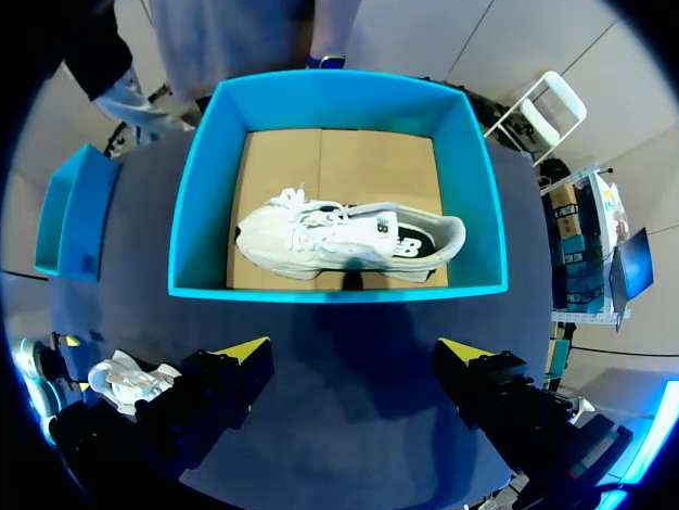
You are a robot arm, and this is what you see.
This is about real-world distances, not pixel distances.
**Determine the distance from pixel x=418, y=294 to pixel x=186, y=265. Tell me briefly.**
About 24.9 centimeters, straight-line.

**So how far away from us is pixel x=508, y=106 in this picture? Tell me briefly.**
I'd estimate 134.6 centimeters.

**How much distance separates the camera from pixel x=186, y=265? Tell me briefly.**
Approximately 21.7 centimeters.

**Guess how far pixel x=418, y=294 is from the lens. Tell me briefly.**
I'd say 20.1 centimeters.

